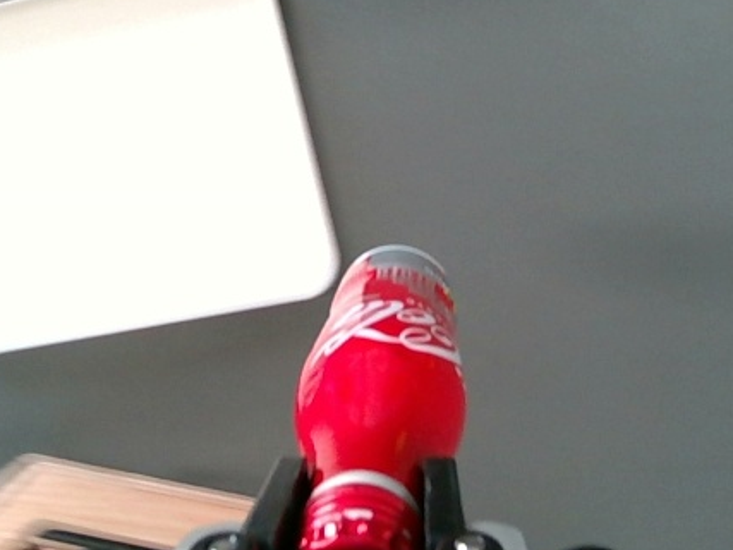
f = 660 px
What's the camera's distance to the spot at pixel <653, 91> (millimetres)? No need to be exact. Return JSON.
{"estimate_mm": 460}
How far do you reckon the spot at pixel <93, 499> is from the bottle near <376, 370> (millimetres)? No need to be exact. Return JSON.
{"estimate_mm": 499}
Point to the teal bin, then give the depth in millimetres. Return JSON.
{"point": null, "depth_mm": null}
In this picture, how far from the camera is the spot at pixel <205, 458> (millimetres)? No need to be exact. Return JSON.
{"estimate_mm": 585}
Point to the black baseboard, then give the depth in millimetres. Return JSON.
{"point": null, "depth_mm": null}
